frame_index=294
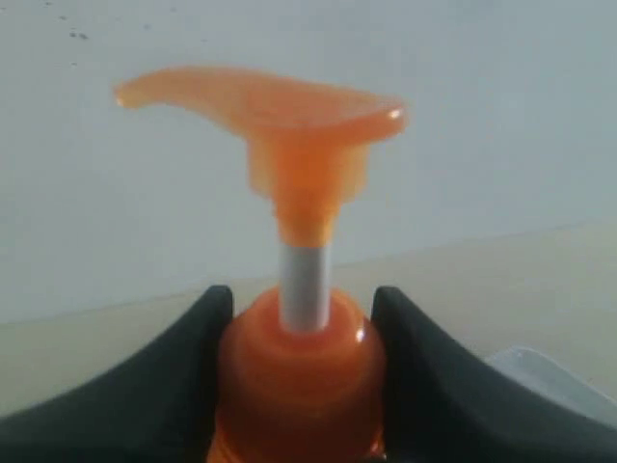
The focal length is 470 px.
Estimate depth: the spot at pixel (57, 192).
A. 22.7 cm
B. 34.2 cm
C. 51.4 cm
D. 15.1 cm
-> C. 51.4 cm
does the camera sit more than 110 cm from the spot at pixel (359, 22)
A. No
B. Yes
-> A. No
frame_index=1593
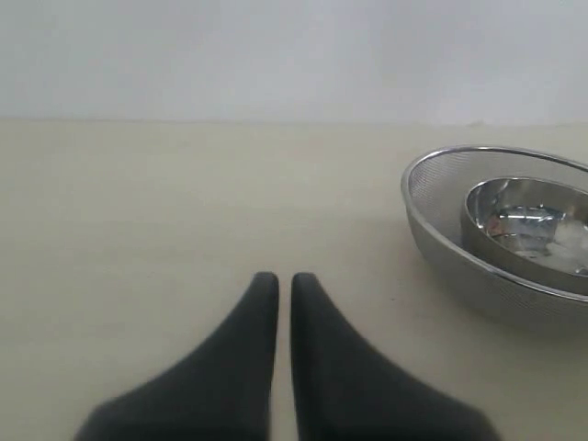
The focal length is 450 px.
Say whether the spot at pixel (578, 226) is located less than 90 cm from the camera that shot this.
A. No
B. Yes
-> B. Yes
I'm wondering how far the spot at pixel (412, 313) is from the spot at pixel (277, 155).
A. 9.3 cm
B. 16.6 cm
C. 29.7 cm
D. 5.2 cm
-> C. 29.7 cm
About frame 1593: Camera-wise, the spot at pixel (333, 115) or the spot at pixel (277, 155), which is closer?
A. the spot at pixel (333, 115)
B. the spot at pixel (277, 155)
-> B. the spot at pixel (277, 155)
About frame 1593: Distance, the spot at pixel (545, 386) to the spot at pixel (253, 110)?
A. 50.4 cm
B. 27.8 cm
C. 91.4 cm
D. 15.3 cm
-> A. 50.4 cm
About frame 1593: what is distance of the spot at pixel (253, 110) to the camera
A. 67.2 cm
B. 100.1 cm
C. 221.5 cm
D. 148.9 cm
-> A. 67.2 cm
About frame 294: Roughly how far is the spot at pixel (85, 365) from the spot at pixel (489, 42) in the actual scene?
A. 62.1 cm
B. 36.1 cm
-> A. 62.1 cm
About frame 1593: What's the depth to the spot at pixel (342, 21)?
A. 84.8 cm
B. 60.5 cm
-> B. 60.5 cm
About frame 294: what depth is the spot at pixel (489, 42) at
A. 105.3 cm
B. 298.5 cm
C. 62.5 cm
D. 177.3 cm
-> C. 62.5 cm
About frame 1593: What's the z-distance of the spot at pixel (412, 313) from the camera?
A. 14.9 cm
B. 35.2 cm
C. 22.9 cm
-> B. 35.2 cm
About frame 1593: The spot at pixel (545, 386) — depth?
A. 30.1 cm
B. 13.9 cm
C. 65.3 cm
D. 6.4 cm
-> A. 30.1 cm
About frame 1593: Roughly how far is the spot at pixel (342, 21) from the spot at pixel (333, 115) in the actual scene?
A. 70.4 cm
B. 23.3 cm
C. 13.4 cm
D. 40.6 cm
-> C. 13.4 cm
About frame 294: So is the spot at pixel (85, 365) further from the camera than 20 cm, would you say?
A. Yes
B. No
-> A. Yes
